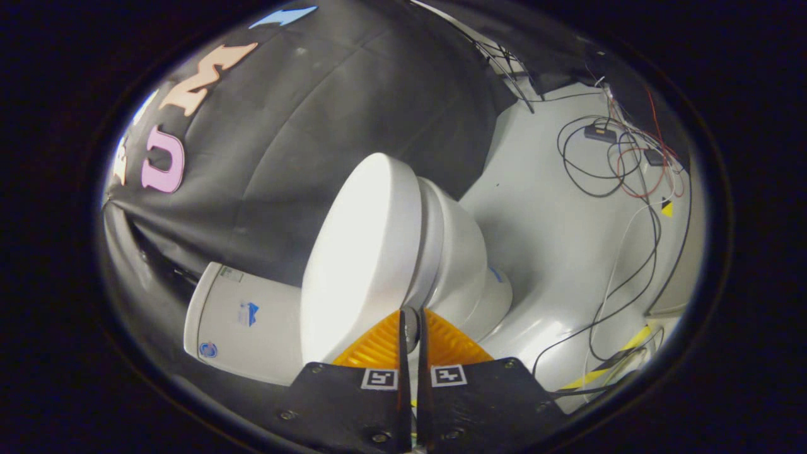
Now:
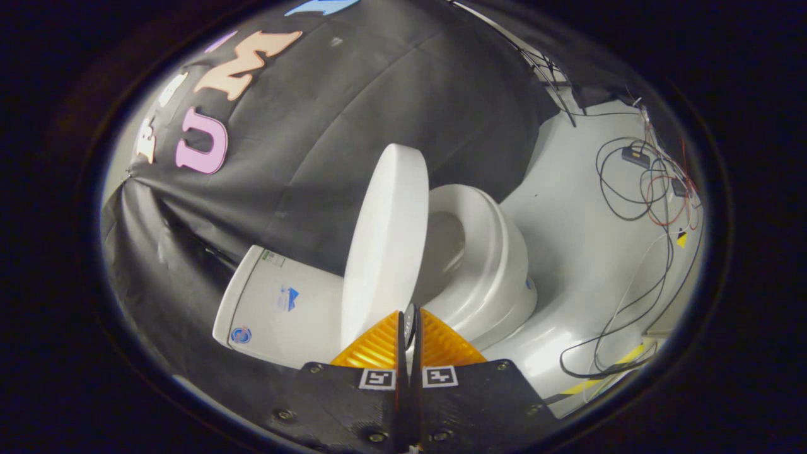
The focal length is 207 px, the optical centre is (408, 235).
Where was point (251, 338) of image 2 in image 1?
[218, 352]
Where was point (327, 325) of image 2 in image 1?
[290, 340]
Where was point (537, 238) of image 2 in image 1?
[503, 228]
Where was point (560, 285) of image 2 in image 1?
[536, 274]
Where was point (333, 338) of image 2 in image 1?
[294, 350]
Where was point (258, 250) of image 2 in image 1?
[215, 267]
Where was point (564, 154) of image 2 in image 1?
[523, 141]
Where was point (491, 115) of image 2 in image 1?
[441, 108]
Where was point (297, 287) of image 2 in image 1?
[257, 301]
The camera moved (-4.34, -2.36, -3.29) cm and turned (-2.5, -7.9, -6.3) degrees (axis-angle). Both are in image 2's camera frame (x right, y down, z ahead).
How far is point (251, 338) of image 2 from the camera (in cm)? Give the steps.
In image 1: (218, 352)
Lens distortion: too large to triangulate
Depth ~ 27.4 cm
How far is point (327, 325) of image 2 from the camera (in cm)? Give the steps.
In image 1: (290, 340)
Lens distortion: too large to triangulate
Depth ~ 42.7 cm
